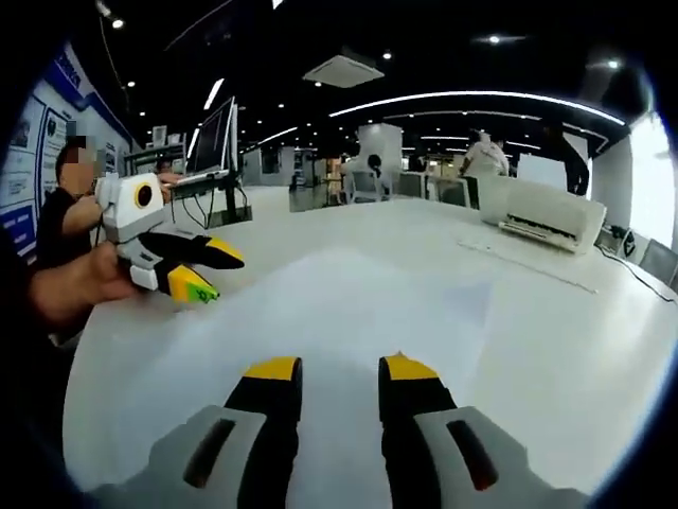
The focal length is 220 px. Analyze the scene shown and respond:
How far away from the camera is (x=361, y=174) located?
298.4cm

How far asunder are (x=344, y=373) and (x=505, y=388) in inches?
4.28

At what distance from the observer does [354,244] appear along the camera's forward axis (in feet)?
1.212

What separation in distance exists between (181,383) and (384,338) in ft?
0.485

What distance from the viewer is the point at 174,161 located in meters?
3.274

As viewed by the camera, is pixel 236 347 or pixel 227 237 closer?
pixel 236 347

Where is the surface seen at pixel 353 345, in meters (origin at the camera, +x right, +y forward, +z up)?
(0.010, 0.150, -0.062)

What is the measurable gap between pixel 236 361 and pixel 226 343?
23 millimetres

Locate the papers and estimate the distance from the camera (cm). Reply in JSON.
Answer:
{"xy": [360, 308], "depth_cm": 19.5}

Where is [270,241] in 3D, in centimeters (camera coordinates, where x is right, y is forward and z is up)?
(-12.4, 38.8, 3.0)

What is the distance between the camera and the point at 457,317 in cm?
17.5

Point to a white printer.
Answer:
(551,212)

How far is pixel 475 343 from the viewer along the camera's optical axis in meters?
0.141

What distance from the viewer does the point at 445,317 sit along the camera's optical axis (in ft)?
0.576

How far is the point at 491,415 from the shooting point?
0.081 m

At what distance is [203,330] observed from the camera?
0.506 feet

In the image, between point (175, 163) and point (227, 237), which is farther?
point (175, 163)

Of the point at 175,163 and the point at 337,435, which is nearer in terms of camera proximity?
the point at 337,435

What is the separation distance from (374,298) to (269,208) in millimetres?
1901

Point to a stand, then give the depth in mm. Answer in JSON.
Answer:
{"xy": [231, 199], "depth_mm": 745}
